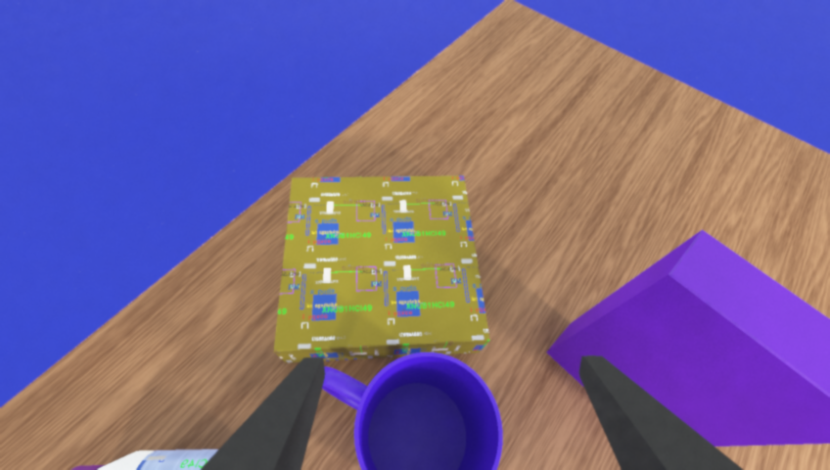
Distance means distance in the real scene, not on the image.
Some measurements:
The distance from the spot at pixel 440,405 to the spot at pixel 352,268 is 0.11 m.
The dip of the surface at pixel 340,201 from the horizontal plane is 0°.
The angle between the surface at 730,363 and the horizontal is 90°.
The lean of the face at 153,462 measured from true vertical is 43°.
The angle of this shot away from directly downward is 29°.
